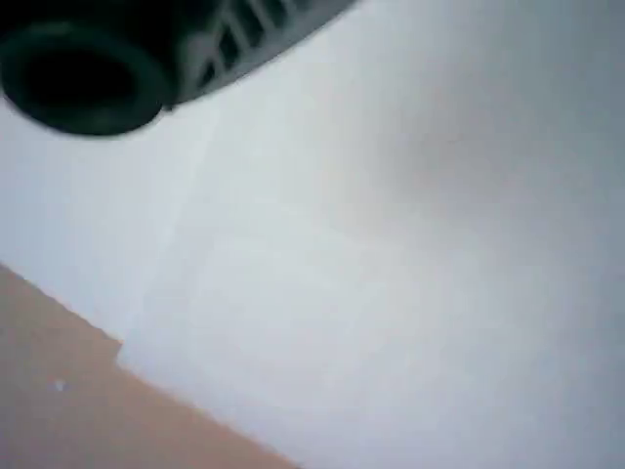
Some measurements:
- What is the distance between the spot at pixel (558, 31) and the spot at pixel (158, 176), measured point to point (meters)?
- 0.148 m
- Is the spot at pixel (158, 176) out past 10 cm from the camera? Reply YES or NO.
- YES
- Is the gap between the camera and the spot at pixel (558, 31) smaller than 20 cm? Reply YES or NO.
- YES
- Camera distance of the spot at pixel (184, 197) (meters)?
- 0.184 m
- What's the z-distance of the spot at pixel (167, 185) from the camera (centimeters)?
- 18.3 cm
